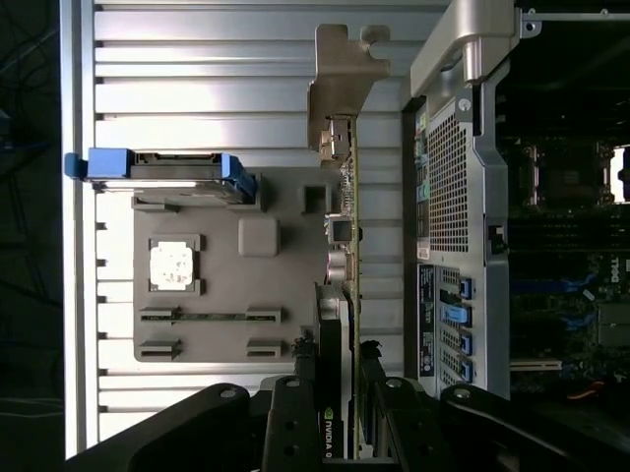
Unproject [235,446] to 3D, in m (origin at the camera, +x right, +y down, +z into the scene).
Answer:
(-0.020, 0.052, 0.098)

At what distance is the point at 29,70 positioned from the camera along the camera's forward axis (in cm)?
127.1

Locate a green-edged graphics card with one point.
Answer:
(352, 246)

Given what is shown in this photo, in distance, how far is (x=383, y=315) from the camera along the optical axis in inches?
16.64

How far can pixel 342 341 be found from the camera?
138mm

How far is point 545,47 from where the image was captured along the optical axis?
310 millimetres

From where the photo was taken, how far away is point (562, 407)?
38.8 centimetres

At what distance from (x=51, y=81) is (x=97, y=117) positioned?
1122 mm

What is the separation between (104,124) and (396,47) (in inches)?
13.01

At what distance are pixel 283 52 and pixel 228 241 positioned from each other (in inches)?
8.49

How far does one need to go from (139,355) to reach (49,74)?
1305 millimetres

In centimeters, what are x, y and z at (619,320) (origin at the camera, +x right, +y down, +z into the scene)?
(32.5, 8.4, 40.7)

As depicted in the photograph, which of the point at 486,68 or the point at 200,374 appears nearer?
the point at 486,68

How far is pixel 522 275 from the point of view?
1.336 feet

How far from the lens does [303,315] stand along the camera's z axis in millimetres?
415

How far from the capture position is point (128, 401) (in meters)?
0.421

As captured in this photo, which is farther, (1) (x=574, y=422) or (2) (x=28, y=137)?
(2) (x=28, y=137)

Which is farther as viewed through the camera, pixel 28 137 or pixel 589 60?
pixel 28 137
